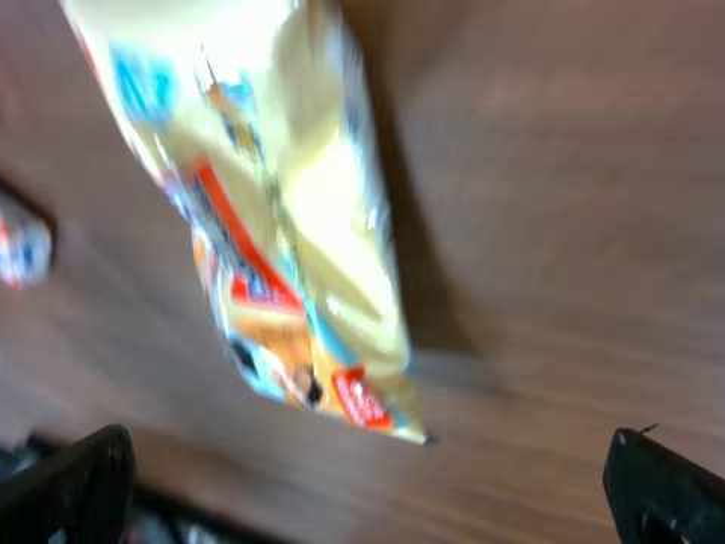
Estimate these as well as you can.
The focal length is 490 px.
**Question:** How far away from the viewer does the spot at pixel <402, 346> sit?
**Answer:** 7.7 in.

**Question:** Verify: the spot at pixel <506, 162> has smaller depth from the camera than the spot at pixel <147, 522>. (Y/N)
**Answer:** Y.

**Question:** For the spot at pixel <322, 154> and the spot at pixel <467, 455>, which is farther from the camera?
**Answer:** The spot at pixel <467, 455>.

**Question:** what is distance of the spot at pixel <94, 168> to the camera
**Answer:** 10.9 in.

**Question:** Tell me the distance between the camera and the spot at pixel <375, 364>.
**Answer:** 7.6 in.

